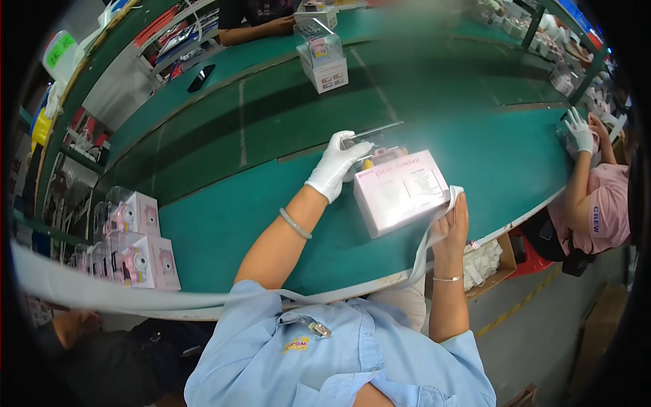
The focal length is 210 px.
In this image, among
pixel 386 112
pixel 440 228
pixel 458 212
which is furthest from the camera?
pixel 386 112

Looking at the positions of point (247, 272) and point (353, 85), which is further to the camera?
point (353, 85)

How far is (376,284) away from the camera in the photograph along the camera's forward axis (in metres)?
0.367

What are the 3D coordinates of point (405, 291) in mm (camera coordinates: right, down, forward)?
(228, 273, 535)

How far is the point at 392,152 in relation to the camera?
14.59 inches

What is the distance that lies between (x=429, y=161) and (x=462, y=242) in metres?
0.152

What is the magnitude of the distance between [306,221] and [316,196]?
0.041m

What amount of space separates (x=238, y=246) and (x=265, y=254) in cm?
14.8

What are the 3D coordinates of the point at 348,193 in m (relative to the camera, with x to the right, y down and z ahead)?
(0.043, -0.009, 0.426)

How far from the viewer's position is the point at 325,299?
370 mm

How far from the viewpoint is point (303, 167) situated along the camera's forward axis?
1.546ft

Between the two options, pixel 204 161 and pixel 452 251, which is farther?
pixel 204 161

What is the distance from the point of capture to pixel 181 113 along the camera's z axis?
1.981 feet

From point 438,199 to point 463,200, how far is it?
46 millimetres

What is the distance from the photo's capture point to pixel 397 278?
14.43 inches

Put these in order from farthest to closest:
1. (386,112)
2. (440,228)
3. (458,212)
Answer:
1. (386,112)
2. (440,228)
3. (458,212)

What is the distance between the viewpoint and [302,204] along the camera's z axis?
319 mm

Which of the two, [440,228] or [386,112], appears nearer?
[440,228]

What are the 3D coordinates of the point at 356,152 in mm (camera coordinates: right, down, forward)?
(47, -72, 330)

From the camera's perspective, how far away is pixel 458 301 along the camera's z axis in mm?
279

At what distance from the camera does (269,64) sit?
25.68 inches

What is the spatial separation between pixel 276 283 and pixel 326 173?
0.202 meters

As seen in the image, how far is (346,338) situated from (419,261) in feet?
0.634
